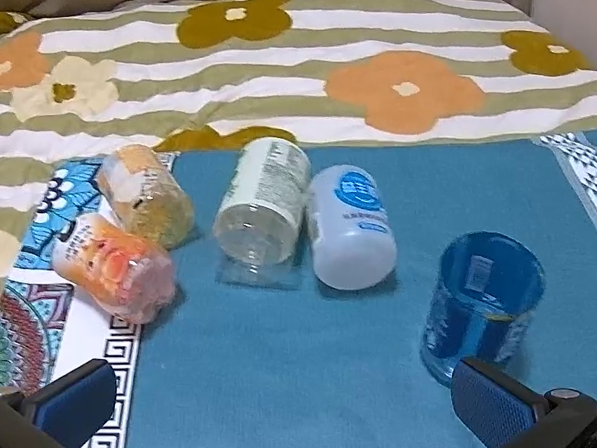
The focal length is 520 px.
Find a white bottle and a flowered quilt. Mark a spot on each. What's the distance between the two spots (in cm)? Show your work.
White bottle: at (350, 218), depth ≈ 35.2 cm
Flowered quilt: at (223, 73), depth ≈ 97.7 cm
Difference in the image plane ≈ 35.4 cm
Depth difference = 97.7 − 35.2 = 62.5 cm
Straight-line distance = √(difference in the image plane² + depth difference²) = √(35.4² + 62.5²) = 71.8 cm
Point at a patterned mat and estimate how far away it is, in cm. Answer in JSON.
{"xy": [40, 319], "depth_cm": 37.5}
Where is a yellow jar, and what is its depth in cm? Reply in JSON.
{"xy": [147, 195], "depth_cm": 39.6}
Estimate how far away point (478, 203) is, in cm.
44.2
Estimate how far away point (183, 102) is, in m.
0.937
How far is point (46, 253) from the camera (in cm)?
42.0
